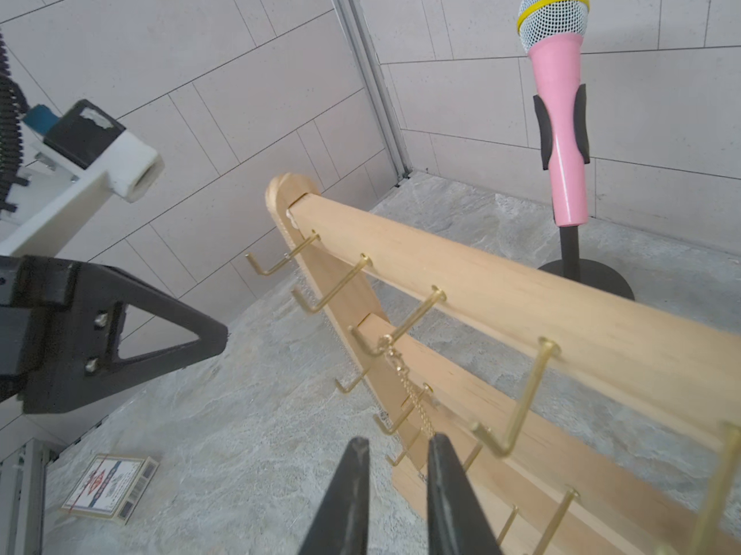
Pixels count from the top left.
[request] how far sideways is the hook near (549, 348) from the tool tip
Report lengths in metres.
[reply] 0.041 m to the right
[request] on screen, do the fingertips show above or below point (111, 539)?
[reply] above
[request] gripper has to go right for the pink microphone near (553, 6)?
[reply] yes
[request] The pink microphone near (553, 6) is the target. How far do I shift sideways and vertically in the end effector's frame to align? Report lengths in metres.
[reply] 0.110 m to the right and 0.099 m up
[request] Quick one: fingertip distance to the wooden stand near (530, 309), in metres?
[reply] 0.049 m
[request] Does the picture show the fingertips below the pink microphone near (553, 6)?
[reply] yes
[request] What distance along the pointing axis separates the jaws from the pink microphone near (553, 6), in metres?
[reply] 0.255 m
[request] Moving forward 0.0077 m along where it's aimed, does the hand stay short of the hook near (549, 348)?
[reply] yes
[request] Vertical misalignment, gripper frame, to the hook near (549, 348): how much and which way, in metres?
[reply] 0.015 m up
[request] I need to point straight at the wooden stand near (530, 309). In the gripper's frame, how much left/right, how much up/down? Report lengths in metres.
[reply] 0.036 m to the right and 0.022 m up
